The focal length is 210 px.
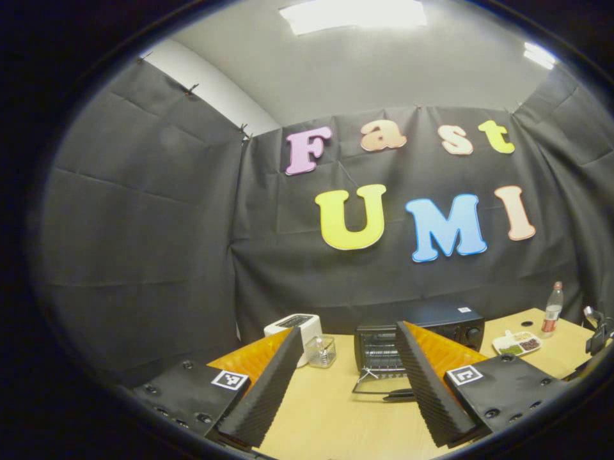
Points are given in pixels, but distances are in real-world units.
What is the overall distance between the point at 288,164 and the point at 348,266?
801 mm

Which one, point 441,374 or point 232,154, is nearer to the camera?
point 441,374

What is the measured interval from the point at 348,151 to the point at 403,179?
15.10 inches

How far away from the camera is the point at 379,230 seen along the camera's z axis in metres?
0.897

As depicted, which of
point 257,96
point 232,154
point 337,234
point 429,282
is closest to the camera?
point 429,282

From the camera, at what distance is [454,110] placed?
2.904 feet

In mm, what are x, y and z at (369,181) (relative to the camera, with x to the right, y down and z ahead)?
(315, -286, 991)

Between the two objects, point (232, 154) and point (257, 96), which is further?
point (257, 96)

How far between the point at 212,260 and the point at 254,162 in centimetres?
80.3

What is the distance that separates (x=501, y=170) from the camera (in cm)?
67.8

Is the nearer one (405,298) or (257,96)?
(405,298)

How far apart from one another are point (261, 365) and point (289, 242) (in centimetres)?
97.9

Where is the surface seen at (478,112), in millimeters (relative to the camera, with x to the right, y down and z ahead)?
(1130, -969, 799)

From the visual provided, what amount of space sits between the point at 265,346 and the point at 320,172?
111.9 cm

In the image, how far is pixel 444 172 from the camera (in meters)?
0.831

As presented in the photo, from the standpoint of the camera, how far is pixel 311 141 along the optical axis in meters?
1.264

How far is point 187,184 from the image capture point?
3.170ft

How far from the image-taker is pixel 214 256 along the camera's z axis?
3.327ft

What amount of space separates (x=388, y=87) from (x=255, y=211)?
2504mm

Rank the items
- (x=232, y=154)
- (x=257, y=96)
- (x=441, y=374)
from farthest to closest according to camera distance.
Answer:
(x=257, y=96) > (x=232, y=154) > (x=441, y=374)

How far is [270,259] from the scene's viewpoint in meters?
1.075

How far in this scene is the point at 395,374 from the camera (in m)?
0.409

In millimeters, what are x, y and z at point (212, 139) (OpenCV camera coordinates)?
(-679, -694, 1180)
